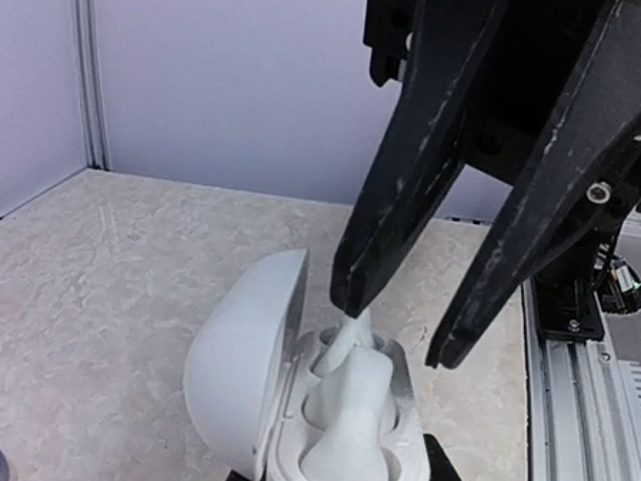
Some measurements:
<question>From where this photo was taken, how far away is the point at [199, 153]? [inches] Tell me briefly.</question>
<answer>Close to 33 inches.</answer>
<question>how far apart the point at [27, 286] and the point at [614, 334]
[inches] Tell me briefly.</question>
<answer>Around 25 inches, point to point.</answer>
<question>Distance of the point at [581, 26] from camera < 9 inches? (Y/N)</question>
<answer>Y</answer>
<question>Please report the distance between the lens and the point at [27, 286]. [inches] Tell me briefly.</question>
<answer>Somewhere near 20 inches.</answer>
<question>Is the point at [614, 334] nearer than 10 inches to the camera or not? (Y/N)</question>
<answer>N</answer>
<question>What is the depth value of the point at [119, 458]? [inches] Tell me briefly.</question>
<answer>13 inches.</answer>
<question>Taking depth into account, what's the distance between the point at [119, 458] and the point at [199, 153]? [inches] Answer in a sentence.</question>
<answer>I'd say 23 inches.</answer>
